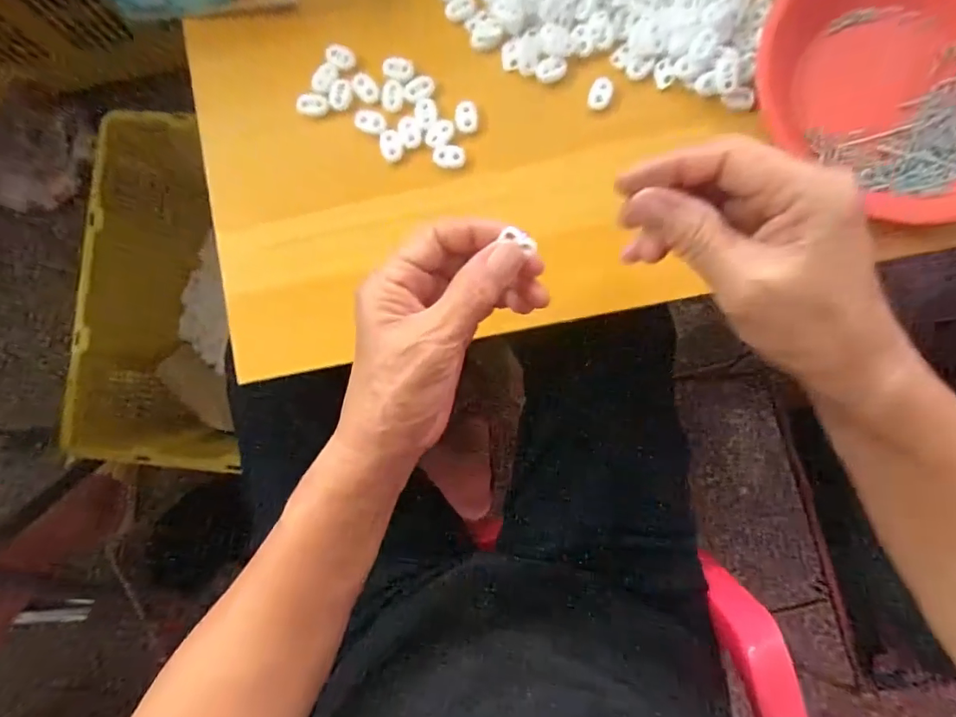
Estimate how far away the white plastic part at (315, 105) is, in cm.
34.7
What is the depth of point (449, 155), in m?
0.340
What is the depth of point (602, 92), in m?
0.341
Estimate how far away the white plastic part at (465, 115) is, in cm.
34.1
